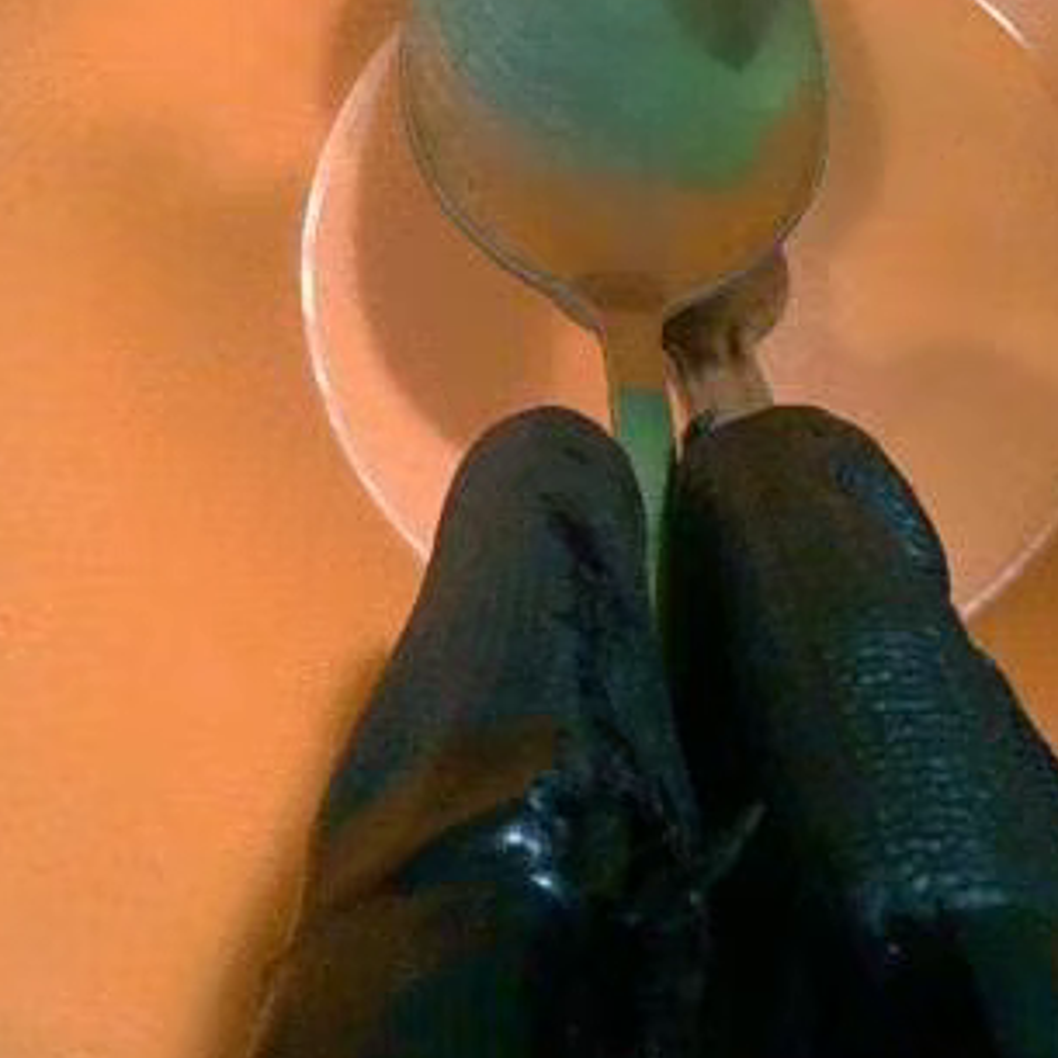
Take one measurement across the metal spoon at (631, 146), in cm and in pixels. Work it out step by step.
Real size ≈ 4.2 cm
Opposite edges: (477, 245), (819, 27)
Apparent size = √((819 - 477)² + (245 - 27)²) = 406 px
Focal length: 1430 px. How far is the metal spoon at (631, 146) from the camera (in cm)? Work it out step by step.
Distance from the camera = focal length × real size / apparent size = 1430 × 4.2 / 406 = 14.8 cm
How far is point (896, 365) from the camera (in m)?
0.15
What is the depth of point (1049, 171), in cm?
15.8
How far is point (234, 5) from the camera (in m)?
0.14
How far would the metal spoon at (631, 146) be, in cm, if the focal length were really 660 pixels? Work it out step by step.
Distance from the camera = focal length × real size / apparent size = 660 × 4.2 / 406 = 6.8 cm
